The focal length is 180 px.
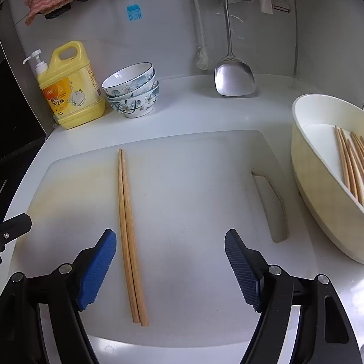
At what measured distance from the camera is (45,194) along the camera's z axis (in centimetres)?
23.8

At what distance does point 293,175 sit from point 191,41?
378mm

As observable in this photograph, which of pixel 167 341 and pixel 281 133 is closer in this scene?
pixel 167 341

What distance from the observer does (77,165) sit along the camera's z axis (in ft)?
0.891

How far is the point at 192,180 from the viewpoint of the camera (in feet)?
0.710

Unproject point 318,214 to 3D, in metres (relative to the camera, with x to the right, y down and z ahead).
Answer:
(0.146, 0.032, 0.151)

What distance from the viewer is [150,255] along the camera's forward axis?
0.529 feet

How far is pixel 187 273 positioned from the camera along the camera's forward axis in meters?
0.147

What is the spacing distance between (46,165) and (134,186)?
10.12 inches

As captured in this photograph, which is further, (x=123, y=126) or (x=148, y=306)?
(x=123, y=126)

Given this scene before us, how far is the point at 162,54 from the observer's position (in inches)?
14.48

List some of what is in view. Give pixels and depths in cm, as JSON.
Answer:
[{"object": "cream oval plastic basin", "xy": [317, 178], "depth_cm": 13.7}, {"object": "white plastic cutting board", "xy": [193, 195], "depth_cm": 20.2}]

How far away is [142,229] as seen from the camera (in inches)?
7.14

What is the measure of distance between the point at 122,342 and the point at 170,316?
53 mm

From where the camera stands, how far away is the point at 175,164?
0.783 ft

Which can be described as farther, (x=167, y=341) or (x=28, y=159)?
(x=28, y=159)

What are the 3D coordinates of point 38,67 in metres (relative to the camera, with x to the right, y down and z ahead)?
(-0.332, -0.282, 0.262)

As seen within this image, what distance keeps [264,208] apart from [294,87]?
45.7cm
